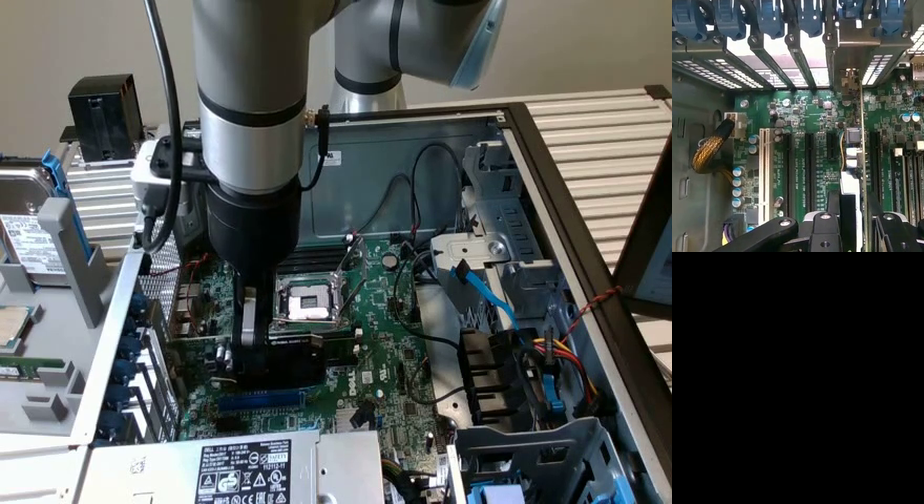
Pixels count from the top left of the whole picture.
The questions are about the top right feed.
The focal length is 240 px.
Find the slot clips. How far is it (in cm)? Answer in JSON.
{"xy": [770, 16], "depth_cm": 11.6}
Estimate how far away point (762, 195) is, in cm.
21.5
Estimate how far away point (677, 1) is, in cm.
11.3
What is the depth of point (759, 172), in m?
0.21
